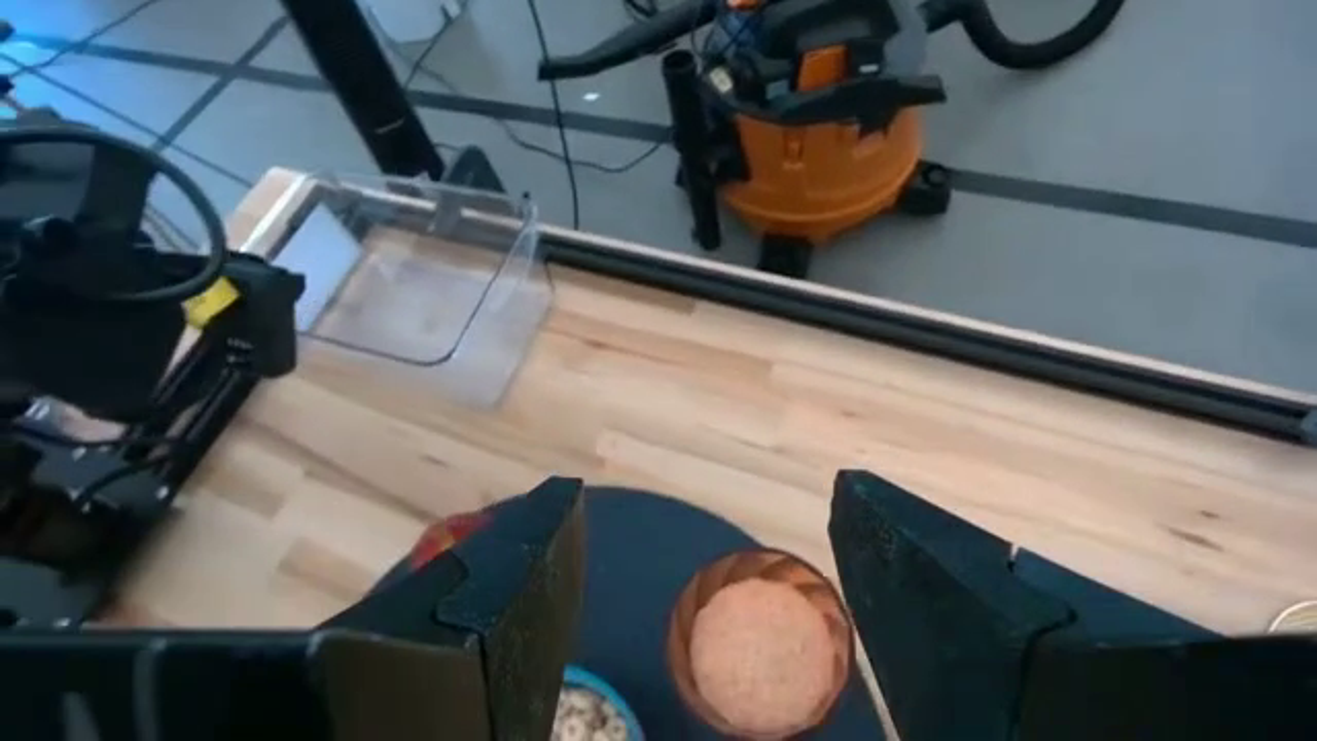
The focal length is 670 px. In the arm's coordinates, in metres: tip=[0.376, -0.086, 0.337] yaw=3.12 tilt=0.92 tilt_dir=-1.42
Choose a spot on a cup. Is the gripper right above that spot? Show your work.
Cup: at (762, 649)
Spot straight below the gripper: (791, 676)
Error right in the image ~ -0.012 m
Error up in the image ~ 0.013 m
Image right, in the arm's axes = (cos(yaw), sin(yaw)) = (cos(3.12), sin(3.12)) = (-1.000, 0.022)
Image up, in the arm's axes = (-sin(yaw), cos(yaw)) = (-0.022, -1.000)
Move = error right * image right + error up * image up = -0.012 * (-1.000, 0.022) + 0.013 * (-0.022, -1.000) = (0.012, -0.013) m
New position = tip + move = (0.376, -0.086) + (0.012, -0.013) = (0.388, -0.099) m
Length of the move = sqrt(0.012**2 + (-0.013)**2) = 0.018 m
Lined up (within 0.02 m)? 0.018 < 0.02, so yes
